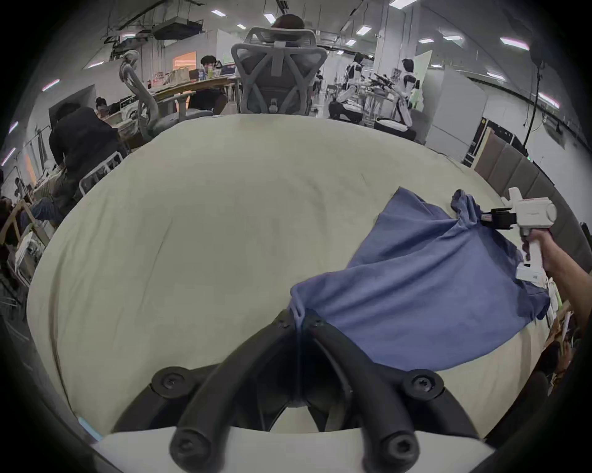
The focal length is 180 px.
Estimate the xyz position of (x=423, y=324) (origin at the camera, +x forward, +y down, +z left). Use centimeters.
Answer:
(13.9, 9.3, -13.5)

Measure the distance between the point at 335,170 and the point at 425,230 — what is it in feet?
0.746

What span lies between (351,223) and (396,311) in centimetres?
14.3

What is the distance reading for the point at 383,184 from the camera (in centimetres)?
34.8

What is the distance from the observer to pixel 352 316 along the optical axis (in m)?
0.147

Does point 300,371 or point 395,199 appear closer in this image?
point 300,371

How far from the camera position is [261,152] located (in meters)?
0.404

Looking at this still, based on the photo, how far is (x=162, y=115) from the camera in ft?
3.267

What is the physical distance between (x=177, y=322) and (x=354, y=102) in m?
4.215

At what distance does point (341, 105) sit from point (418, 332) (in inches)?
146.81

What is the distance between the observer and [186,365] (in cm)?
11.2

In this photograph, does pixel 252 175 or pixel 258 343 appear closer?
pixel 258 343

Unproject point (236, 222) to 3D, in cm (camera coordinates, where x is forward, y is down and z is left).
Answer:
(23.7, -2.1, 8.4)

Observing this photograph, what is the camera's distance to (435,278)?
0.173 metres

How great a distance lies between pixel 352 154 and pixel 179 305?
1.672 feet

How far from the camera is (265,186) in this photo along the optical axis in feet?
0.985

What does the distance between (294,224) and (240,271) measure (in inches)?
3.86

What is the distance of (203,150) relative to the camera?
1.365 feet

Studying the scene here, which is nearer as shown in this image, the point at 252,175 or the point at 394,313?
the point at 394,313

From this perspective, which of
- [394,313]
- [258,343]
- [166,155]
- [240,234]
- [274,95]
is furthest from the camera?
[274,95]

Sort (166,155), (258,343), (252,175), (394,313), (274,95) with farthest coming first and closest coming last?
1. (274,95)
2. (166,155)
3. (252,175)
4. (394,313)
5. (258,343)

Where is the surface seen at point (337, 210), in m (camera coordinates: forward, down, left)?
(0.270, -0.042, -0.064)

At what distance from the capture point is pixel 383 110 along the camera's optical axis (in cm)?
250.8
